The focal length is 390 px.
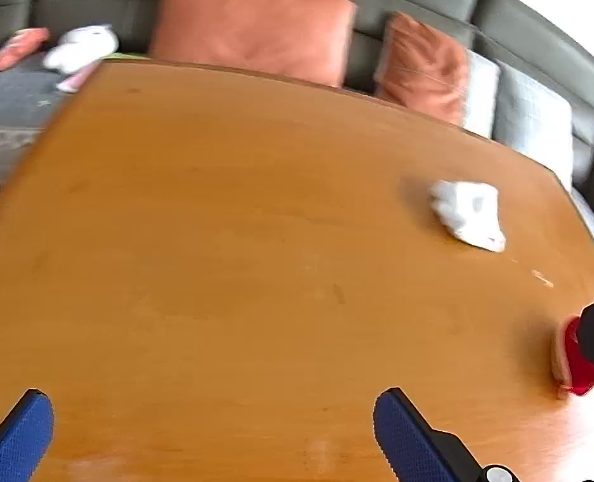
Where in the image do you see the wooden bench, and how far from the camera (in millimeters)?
[213,271], 263 millimeters

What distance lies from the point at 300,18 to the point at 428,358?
1029 mm

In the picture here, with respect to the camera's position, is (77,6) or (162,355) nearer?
(162,355)

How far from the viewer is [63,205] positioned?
0.874 ft

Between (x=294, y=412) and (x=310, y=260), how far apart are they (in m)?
0.117

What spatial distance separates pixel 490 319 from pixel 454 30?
49.17 inches

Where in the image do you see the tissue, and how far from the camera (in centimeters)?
(466, 213), 36.9 centimeters

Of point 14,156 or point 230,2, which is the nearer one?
point 14,156

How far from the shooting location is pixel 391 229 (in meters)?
0.347

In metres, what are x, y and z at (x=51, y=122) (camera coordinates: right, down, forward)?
(-0.244, -0.134, 0.337)

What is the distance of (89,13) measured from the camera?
38.65 inches

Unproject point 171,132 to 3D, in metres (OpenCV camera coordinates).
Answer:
(-0.118, -0.109, 0.360)

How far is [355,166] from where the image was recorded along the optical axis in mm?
399

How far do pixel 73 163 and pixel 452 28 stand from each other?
1343mm

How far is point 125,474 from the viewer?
0.160m

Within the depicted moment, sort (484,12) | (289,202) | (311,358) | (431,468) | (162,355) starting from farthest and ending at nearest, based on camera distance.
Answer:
(484,12) → (289,202) → (311,358) → (162,355) → (431,468)

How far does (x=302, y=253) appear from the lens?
29.6cm

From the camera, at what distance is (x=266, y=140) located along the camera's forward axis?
1.273 ft

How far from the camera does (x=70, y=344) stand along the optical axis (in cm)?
19.7
